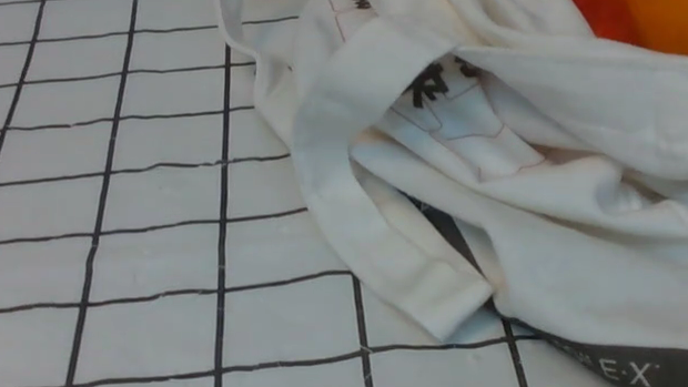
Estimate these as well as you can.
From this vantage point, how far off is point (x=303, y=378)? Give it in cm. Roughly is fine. 34 centimeters
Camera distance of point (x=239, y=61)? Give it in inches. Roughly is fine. 20 inches
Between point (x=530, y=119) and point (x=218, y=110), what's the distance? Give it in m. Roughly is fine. 0.17 meters
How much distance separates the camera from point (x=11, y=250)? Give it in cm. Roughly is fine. 40 centimeters
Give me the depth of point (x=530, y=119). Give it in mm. 363 millimeters
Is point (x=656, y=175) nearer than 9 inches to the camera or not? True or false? False
